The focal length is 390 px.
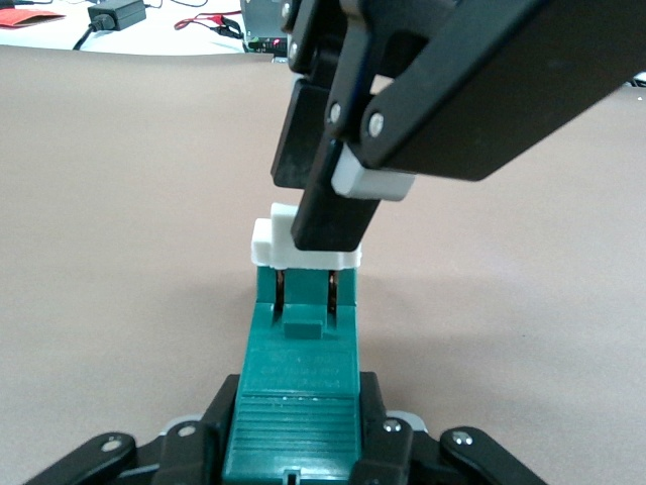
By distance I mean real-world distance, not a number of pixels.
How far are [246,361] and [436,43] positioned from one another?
0.11 meters

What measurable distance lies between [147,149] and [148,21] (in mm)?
481

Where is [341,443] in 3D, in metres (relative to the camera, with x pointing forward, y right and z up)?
(0.119, 0.005, -0.060)

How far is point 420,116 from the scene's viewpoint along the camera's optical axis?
80 mm

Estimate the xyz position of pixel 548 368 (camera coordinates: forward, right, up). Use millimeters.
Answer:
(181, 104, -56)

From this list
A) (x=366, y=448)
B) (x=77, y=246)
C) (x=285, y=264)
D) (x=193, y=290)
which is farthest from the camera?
(x=77, y=246)

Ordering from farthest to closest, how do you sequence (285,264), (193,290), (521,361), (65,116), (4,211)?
1. (65,116)
2. (4,211)
3. (193,290)
4. (521,361)
5. (285,264)

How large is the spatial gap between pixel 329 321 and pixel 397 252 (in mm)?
96

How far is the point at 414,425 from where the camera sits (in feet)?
0.49

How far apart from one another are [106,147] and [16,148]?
0.219 ft

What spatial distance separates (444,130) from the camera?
0.269 ft

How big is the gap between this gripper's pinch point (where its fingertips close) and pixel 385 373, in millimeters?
39

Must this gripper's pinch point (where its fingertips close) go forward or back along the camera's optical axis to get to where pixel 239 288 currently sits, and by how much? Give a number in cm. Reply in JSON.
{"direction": "forward", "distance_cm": 4.4}

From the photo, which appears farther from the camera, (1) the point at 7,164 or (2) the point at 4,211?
(1) the point at 7,164

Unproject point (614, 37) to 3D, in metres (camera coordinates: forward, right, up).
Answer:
(0.068, 0.050, 0.036)

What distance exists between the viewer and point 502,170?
324 millimetres

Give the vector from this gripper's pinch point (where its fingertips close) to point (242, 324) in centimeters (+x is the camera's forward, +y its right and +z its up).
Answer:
(2.6, -3.0, 2.4)

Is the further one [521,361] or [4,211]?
[4,211]

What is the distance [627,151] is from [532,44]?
0.40 metres

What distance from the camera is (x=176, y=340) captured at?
0.597 ft

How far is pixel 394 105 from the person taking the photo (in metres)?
0.09

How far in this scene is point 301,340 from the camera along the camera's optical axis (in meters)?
0.15

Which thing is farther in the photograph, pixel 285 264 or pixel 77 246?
pixel 77 246

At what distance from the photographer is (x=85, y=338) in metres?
0.18

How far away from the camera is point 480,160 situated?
9.2cm

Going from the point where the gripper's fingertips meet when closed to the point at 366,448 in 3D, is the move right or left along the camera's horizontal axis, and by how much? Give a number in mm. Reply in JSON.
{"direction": "right", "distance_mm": 21}

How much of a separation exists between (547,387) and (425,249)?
0.10m
